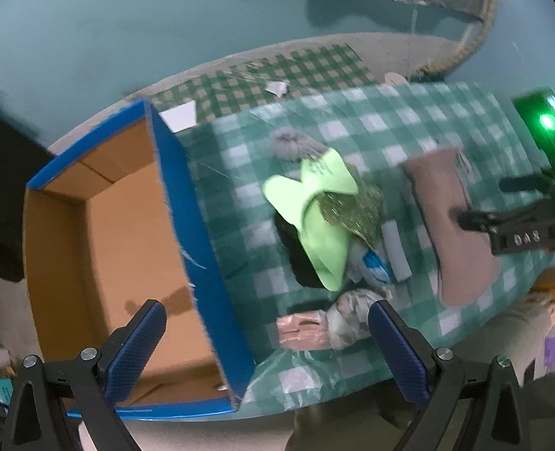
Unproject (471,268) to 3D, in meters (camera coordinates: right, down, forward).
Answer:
(0.238, 0.050, 0.227)

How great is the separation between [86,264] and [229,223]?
23.7 centimetres

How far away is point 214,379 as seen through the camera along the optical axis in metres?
0.220

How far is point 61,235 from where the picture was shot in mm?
264

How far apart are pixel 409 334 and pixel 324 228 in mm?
147

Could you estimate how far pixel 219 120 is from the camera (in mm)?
328

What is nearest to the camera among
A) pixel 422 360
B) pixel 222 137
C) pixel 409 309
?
pixel 422 360

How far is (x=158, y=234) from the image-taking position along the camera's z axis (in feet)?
0.948

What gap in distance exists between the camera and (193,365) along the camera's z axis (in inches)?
9.68

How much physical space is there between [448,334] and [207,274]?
12.00 inches

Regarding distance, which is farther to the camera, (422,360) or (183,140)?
(183,140)

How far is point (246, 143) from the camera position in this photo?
31.7 centimetres

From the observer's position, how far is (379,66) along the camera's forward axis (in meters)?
0.937

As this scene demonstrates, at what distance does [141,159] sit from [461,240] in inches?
16.64

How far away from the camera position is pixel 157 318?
0.098 m

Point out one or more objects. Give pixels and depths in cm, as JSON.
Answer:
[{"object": "pink folded cloth", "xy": [301, 329], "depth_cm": 22.1}, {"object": "open cardboard box", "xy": [115, 240], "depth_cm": 29.0}]

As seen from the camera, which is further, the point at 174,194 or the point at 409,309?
the point at 409,309

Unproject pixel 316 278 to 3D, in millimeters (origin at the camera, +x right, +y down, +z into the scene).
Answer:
(39, 53, 244)
